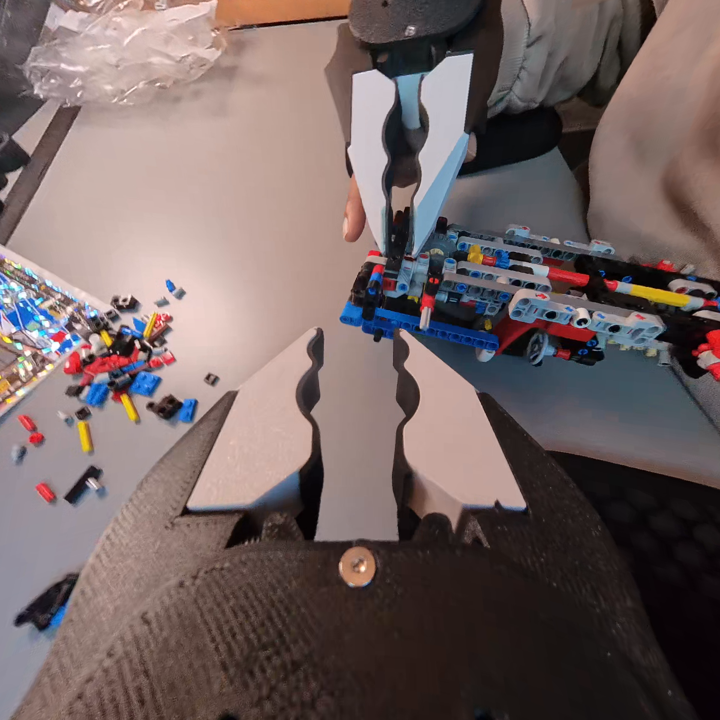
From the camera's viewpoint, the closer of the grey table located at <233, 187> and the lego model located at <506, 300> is the lego model.
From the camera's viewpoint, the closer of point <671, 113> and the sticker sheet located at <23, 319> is point <671, 113>.
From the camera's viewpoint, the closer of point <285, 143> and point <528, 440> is point <528, 440>.
